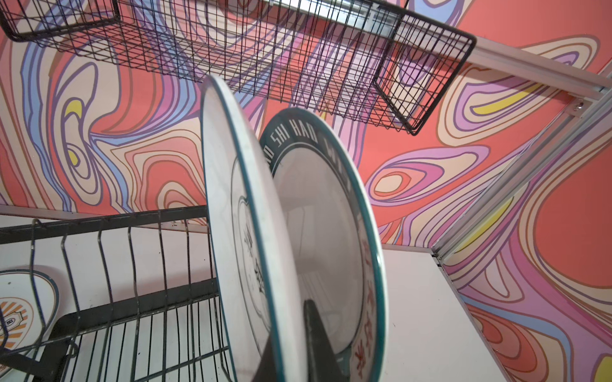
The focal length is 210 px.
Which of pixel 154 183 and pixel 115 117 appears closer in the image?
pixel 115 117

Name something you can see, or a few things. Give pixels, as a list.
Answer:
- white plate (238, 198)

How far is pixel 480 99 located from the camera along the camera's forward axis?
0.402 metres

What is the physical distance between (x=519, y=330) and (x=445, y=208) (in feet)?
0.891

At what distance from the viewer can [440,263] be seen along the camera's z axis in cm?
65.7

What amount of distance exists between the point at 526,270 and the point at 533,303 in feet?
0.203

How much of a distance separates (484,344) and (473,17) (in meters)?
0.591

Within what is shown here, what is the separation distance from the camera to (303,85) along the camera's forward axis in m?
0.377

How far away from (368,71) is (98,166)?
55.2 cm

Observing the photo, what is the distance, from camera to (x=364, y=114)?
0.406 meters

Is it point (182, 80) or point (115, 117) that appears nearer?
point (182, 80)

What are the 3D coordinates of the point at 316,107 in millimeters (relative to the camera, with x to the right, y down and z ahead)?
(43, -146, 402)

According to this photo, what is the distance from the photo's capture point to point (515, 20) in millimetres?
332

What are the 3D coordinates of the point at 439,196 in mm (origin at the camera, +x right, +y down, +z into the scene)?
(372, 13, 543)

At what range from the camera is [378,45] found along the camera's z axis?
34.0 centimetres

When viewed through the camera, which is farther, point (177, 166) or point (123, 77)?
point (177, 166)

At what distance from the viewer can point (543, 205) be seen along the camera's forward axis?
1.467 ft

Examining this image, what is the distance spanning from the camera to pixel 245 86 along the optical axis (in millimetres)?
373
